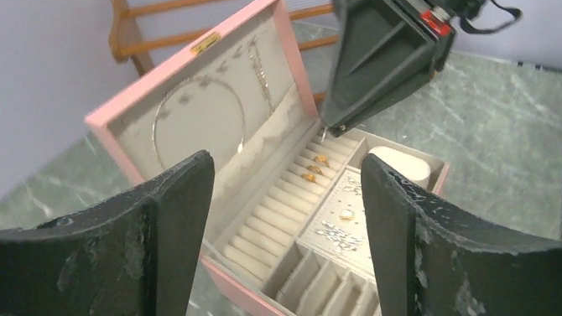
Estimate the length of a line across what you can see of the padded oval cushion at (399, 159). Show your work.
Actual span ~ 6.9 cm
Opposite edges: (376, 146), (429, 177)
Span in the image = sqrt((429 - 376)**2 + (177 - 146)**2) = 61 px
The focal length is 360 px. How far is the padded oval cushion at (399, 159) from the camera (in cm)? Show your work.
Distance from the camera = focal length * actual span / span in the image = 360 * 6.9 / 61 = 40.7 cm
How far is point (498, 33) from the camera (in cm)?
70.7
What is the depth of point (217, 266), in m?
0.341
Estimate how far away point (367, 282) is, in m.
0.320
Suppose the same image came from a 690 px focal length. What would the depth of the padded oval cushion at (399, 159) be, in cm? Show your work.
Distance from the camera = focal length * actual span / span in the image = 690 * 6.9 / 61 = 78.0 cm
